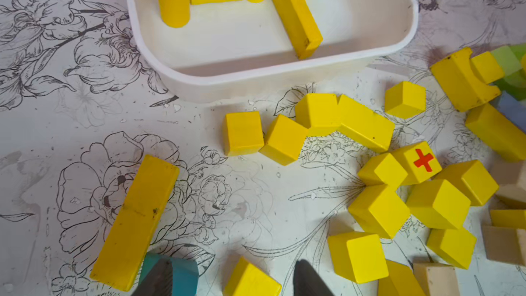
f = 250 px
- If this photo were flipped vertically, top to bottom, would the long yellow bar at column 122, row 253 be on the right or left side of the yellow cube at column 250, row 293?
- left
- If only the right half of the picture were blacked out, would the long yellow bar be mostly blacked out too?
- no
